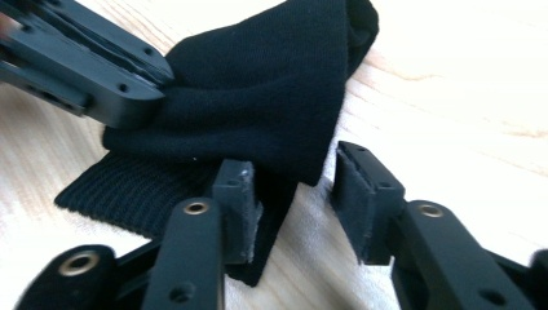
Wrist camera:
1. If I'm looking through this camera, how far away is pixel [458, 103]? Answer in a sentence.
The distance from the camera to pixel [458, 103] is 129 mm.
2. Find the real distance, not the image one, between pixel [353, 208] and pixel [189, 125]. Answer in a sentence.
The vector from pixel [353, 208] to pixel [189, 125] has a length of 62 mm.
3. Is pixel [189, 125] nearer the camera than pixel [318, 76], or is it the reverse? Answer in a sentence.
Of pixel [189, 125] and pixel [318, 76], nearest the camera position is pixel [318, 76].
